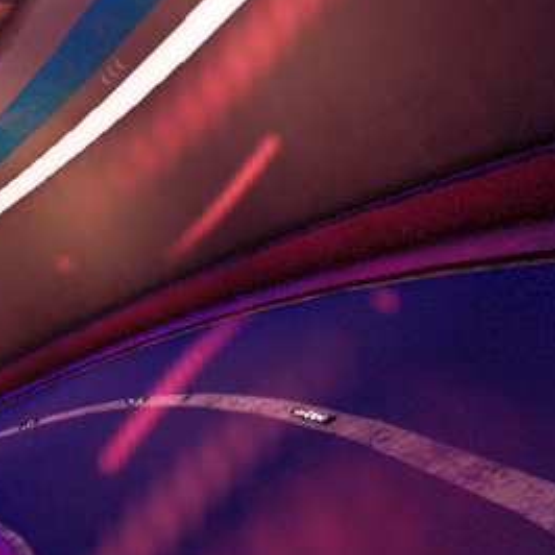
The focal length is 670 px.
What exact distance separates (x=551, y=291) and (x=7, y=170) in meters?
23.6

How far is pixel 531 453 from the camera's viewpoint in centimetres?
716

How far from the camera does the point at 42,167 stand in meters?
27.6

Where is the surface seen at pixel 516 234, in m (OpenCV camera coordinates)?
(4.59, -0.83, 13.75)

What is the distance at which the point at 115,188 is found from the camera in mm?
25623

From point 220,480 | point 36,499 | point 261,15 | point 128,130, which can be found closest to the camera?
point 220,480

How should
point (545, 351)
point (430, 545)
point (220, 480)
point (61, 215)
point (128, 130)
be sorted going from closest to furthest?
point (430, 545), point (545, 351), point (220, 480), point (128, 130), point (61, 215)

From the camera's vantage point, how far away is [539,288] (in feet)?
36.2

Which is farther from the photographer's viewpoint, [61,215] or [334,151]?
[61,215]

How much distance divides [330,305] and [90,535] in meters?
8.05

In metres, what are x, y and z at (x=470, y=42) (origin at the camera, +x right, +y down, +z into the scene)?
(3.72, -4.64, 13.77)

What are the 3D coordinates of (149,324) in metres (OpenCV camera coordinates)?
(-5.44, 1.97, 27.28)

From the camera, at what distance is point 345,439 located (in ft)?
31.2

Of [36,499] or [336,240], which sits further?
[336,240]

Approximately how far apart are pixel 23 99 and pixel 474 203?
17.0 metres

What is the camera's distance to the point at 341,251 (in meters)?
19.4

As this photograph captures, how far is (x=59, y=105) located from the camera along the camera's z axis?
79.2ft

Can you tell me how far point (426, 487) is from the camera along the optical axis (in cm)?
749

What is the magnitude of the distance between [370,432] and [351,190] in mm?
10460

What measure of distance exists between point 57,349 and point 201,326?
11168 millimetres

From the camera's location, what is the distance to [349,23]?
15.8 m

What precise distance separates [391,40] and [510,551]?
12.0m

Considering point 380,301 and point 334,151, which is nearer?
point 380,301
